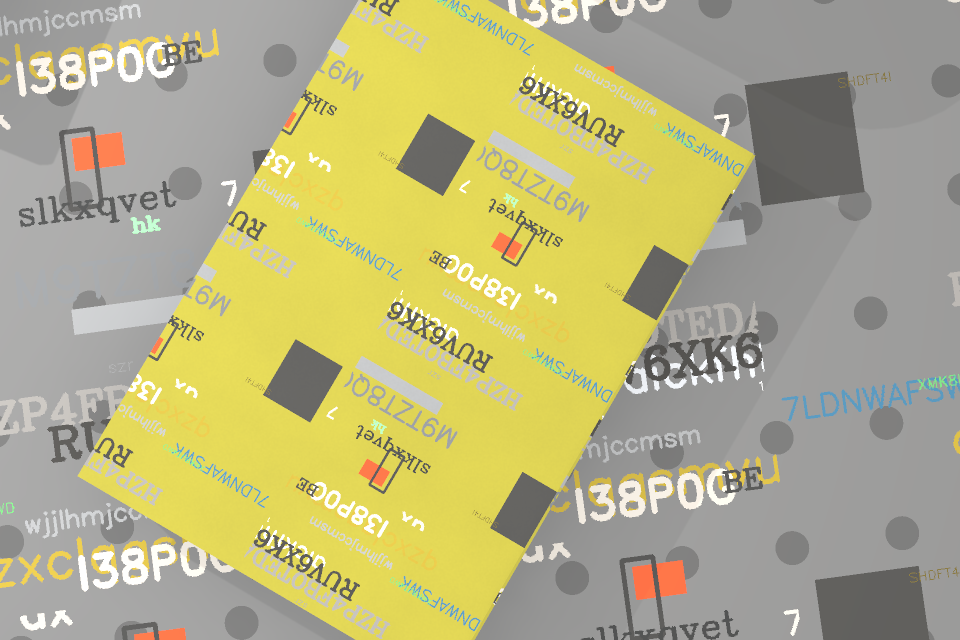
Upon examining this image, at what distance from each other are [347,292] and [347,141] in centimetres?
5.0

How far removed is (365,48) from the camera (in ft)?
1.616

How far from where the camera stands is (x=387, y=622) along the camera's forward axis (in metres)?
0.486

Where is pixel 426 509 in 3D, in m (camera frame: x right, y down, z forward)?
(-0.018, 0.062, 0.488)

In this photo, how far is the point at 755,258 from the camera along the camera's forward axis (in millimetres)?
511

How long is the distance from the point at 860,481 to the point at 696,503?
0.056m

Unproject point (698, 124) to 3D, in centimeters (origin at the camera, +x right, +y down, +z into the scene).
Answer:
(7.2, -6.5, 49.2)

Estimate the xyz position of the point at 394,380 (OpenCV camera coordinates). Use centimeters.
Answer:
(-2.8, 2.0, 48.9)

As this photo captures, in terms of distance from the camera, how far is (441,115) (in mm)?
492

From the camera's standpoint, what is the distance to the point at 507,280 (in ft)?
1.608

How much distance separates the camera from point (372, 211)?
19.32 inches

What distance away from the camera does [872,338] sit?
0.510m

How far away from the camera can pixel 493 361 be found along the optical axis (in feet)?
1.605

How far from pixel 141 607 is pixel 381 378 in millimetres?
116

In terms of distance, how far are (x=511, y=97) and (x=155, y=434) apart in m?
0.161

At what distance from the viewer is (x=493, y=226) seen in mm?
491

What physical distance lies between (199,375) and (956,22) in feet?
0.933

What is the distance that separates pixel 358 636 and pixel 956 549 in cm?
20.5
